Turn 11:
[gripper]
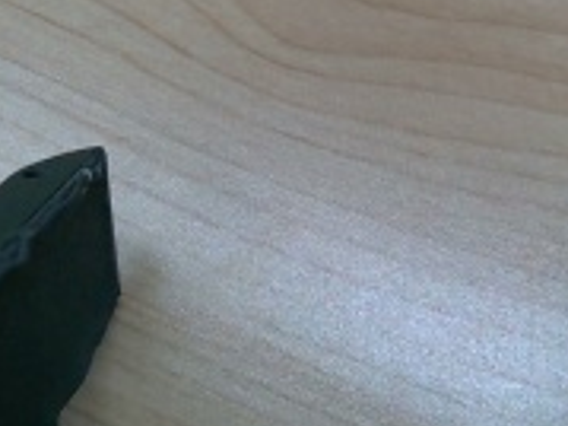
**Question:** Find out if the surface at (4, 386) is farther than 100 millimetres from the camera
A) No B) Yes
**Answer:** A)

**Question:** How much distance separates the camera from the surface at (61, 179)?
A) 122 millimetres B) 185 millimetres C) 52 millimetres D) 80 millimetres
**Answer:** D)

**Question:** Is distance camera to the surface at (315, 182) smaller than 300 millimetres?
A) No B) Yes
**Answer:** B)

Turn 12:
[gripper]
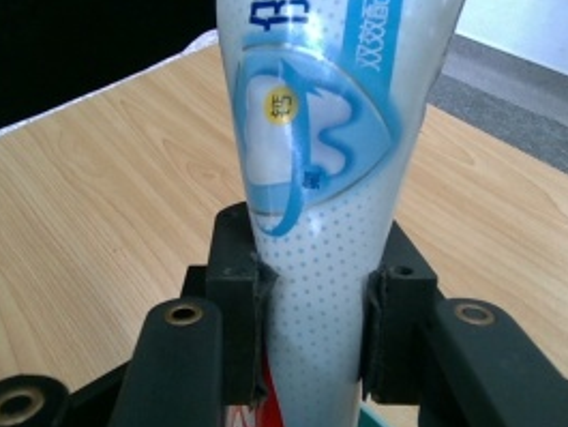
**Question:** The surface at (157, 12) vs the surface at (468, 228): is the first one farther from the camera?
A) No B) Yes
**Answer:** B)

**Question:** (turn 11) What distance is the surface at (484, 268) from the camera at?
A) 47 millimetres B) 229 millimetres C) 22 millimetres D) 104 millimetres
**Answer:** D)

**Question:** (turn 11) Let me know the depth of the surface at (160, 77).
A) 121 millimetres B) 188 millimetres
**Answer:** A)

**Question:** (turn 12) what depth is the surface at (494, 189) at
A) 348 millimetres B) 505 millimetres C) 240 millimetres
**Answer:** A)

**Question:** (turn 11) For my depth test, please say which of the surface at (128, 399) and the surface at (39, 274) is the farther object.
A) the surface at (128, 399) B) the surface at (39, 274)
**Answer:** A)

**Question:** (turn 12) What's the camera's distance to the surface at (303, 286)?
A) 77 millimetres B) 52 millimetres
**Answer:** A)

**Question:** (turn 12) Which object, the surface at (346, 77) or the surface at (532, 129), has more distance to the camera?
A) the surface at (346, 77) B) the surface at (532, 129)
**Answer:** B)

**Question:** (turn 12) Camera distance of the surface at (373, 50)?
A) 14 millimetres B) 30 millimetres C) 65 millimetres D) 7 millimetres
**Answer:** C)

